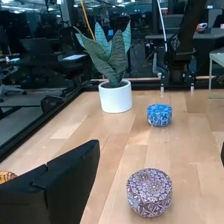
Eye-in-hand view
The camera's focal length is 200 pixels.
How far forward is the purple cup @ (150, 192), measured from the fingertips along where the gripper points? In inches, please. No need to be exact. Tell me briefly.
Answer:
5 in forward.
Vertical misalignment, gripper frame, to the purple cup @ (150, 192): how much and which way? In inches, please. No need to be exact. Answer in a sentence.
Answer:
The purple cup @ (150, 192) is 5 in down.
